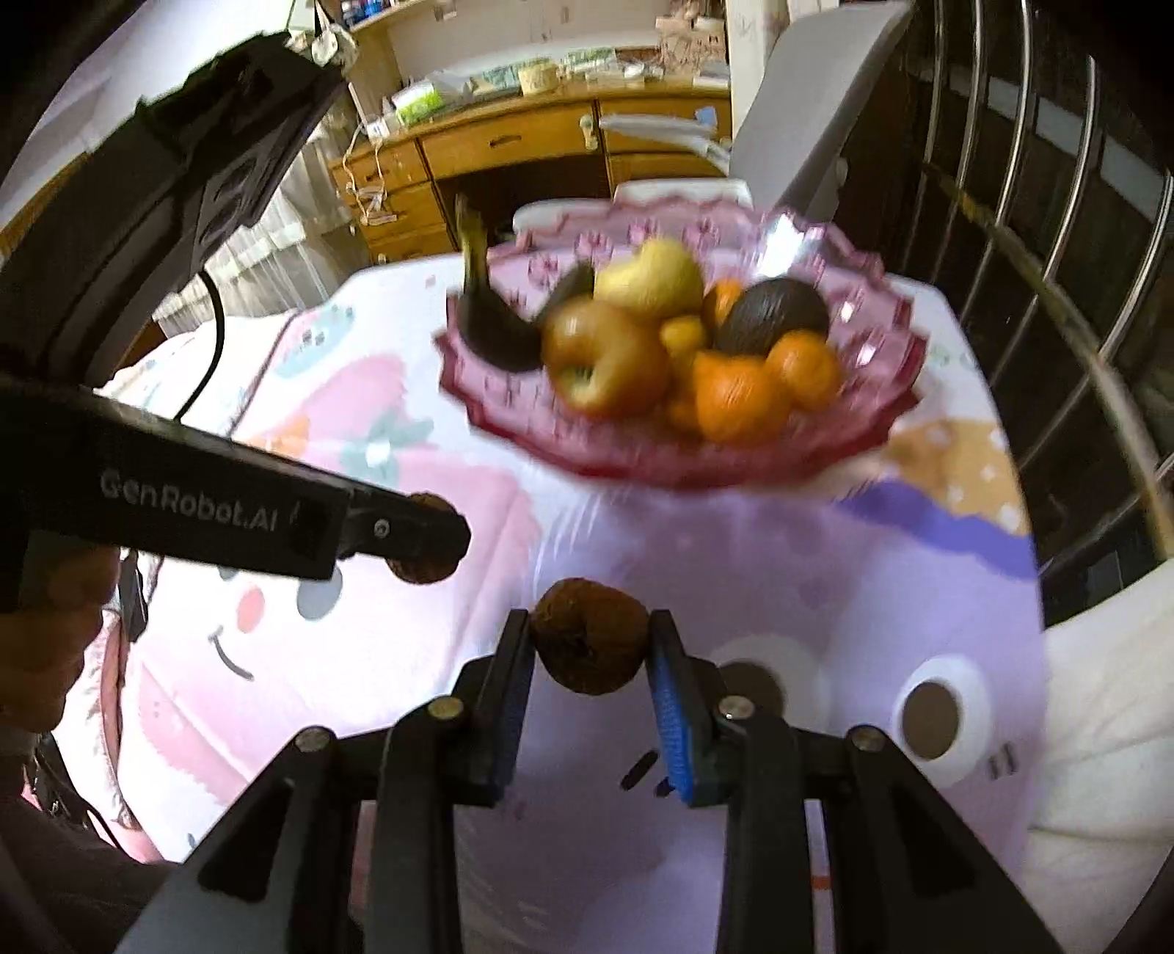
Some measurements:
**camera to the yellow pear near (658,282) distance pls
Options: 0.131 meters | 0.071 meters | 0.241 meters | 0.443 meters**
0.241 meters

**Is the apple near (609,365) more than 0.036 meters in width?
Options: Yes | No**
Yes

**What is the direct line distance between the orange fruit near (800,359) and the yellow pear near (658,282)?
Options: 0.211 meters | 0.099 meters | 0.448 meters**
0.099 meters

**Looking at this photo, what's the depth of the orange fruit near (800,359)?
Options: 0.118 meters | 0.192 meters**
0.192 meters

